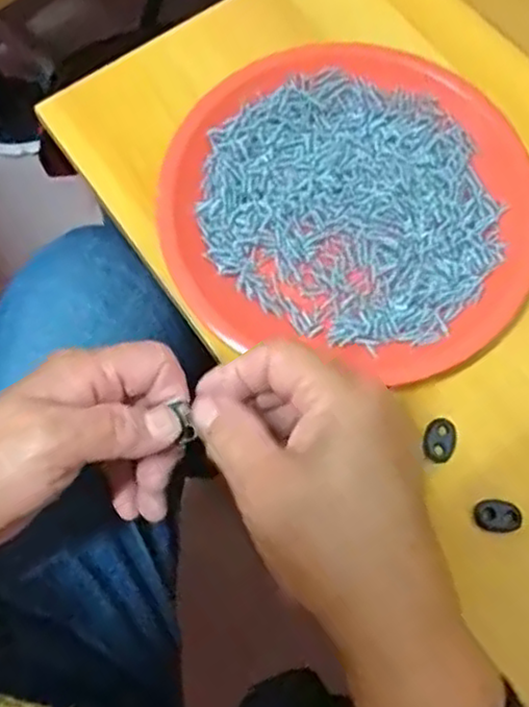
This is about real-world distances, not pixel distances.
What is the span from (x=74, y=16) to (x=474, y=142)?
860 millimetres

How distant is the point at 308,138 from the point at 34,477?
9.45 inches

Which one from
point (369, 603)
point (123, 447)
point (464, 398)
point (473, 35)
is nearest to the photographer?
point (369, 603)

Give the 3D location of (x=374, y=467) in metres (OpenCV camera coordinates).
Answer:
(0.037, 0.038, 0.245)

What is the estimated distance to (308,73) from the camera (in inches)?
16.07

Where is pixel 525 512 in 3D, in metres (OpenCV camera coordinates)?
(0.126, 0.077, 0.357)

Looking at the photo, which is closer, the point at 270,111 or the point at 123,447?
the point at 123,447

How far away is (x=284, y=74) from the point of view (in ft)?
1.331

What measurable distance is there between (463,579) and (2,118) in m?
0.844

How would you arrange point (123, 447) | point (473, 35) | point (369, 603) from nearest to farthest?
point (369, 603) → point (123, 447) → point (473, 35)

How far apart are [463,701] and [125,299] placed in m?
0.251

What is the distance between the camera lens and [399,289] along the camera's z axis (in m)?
0.383

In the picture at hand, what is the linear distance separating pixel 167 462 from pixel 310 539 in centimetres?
10.1

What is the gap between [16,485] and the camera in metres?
0.273

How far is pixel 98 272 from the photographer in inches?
15.54

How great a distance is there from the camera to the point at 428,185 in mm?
399

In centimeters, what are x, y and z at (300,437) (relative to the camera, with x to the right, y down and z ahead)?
(1.3, 3.0, 26.4)

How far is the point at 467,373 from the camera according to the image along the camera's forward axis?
378 mm

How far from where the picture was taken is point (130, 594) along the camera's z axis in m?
0.401

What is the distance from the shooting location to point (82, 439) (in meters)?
0.278

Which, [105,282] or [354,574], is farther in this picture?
[105,282]

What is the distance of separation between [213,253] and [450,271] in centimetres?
12.4

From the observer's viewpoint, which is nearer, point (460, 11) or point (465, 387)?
point (465, 387)
